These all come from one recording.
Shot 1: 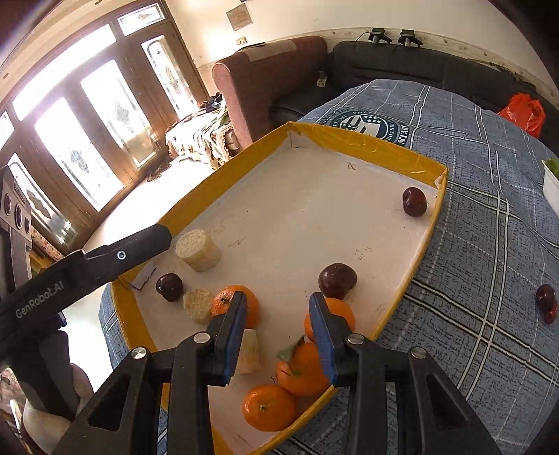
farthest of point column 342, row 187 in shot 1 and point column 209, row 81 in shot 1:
point column 209, row 81 in shot 1
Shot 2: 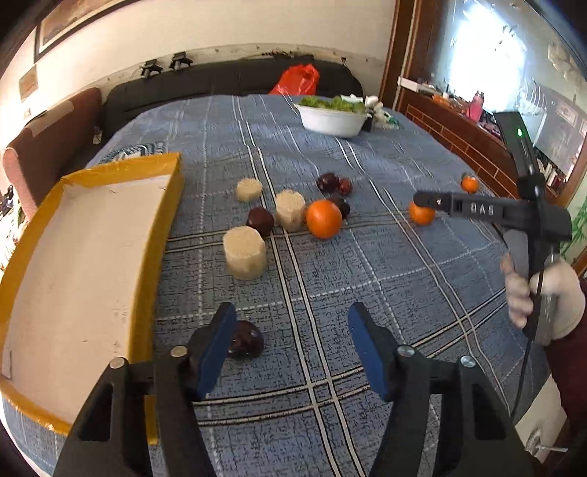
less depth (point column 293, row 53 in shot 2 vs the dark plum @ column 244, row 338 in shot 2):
the dark plum @ column 244, row 338 in shot 2
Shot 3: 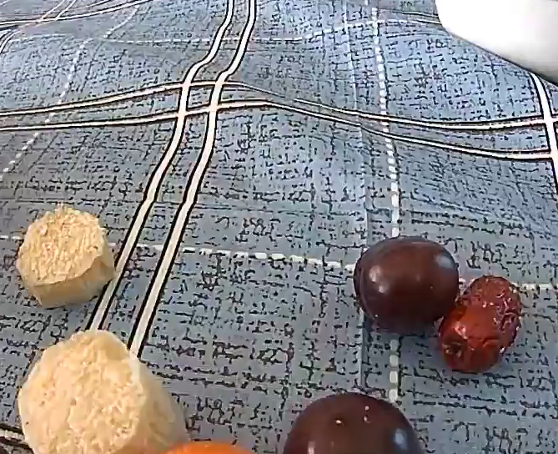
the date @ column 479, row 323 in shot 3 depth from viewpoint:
118 mm
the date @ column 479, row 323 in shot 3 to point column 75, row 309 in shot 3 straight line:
114 mm
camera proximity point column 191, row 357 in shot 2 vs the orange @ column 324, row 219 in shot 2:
point column 191, row 357 in shot 2
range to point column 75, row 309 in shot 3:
145 mm
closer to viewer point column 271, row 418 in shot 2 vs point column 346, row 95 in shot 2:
point column 271, row 418 in shot 2
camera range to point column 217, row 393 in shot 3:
124 mm
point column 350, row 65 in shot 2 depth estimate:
1326 mm
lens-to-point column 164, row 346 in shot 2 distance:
141 mm
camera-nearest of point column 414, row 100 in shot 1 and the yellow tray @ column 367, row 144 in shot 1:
the yellow tray @ column 367, row 144 in shot 1
